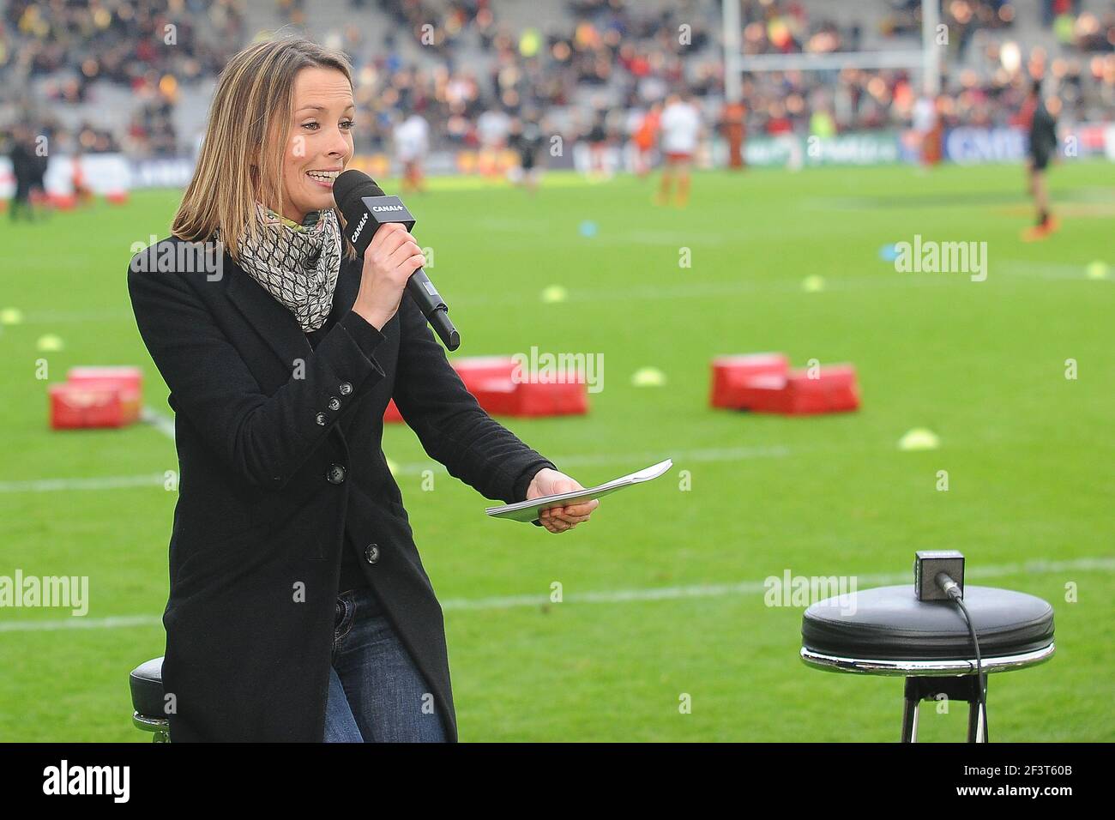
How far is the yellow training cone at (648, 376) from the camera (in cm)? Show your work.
Edges: (631, 377), (665, 377)
Real size ≈ 24.7 cm
Apparent size = 665 - 631 = 34 px
Focal length ≈ 1780 px
Distance = focal length * real size / apparent size = 1780 * 24.7 / 34 = 1293.1 cm
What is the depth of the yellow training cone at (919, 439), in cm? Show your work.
Edges: (898, 441), (940, 441)
Real size ≈ 23.7 cm
Apparent size = 940 - 898 = 42 px
Distance = focal length * real size / apparent size = 1780 * 23.7 / 42 = 1004.4 cm
